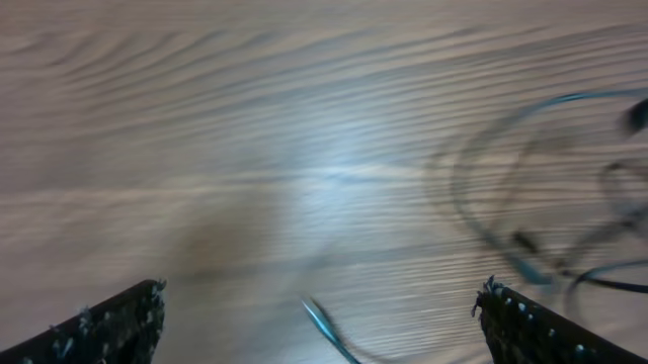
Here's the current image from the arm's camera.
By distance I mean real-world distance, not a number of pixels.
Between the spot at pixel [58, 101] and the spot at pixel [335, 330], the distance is 11.1 in.
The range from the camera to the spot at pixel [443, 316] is 11.1 in.
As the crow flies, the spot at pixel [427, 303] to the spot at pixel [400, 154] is 5.1 in.
